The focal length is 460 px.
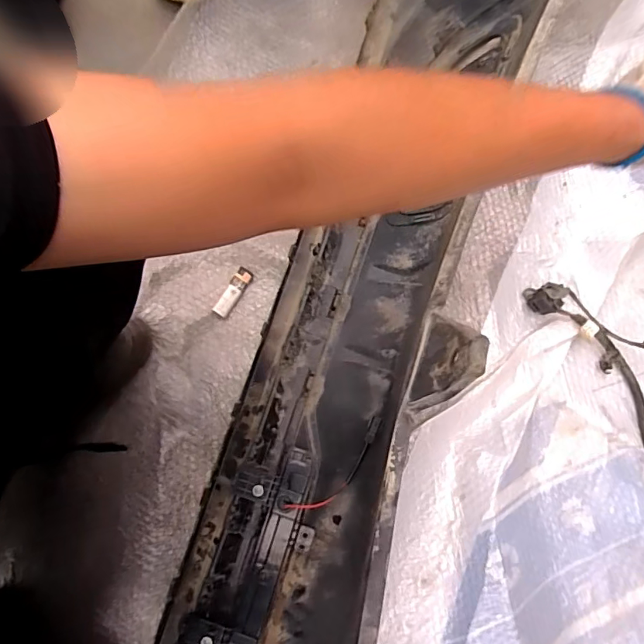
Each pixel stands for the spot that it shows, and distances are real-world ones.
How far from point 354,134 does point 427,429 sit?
48.0 cm

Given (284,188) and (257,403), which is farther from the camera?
(257,403)

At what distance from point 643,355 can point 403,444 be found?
1.597 ft

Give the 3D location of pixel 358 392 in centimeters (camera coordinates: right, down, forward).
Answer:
(4.9, 9.7, 62.6)

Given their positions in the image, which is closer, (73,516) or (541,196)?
(73,516)

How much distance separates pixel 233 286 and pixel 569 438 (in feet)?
1.714

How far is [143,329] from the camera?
0.639 meters

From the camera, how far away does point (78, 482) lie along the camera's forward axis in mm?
596

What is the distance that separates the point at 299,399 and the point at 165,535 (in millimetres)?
242

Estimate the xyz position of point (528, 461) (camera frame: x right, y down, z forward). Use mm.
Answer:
(285, 193, 642)

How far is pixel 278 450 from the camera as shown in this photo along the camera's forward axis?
0.618 metres

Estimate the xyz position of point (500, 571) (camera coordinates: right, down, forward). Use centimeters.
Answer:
(22.1, 30.9, 56.8)

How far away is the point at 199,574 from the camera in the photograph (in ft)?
1.890

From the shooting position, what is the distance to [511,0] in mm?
605

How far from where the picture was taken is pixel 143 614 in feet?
1.841

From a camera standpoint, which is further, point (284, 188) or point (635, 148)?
point (635, 148)

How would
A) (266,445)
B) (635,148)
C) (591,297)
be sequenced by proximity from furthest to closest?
(591,297) → (266,445) → (635,148)

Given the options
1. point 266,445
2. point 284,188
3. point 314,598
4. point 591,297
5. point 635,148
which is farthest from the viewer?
point 591,297

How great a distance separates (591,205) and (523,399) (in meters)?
0.330

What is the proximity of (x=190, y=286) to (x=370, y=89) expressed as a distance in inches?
19.92

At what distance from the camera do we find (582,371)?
68.0 cm

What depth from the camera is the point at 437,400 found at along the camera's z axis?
422mm

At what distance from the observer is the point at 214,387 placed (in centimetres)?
63.0
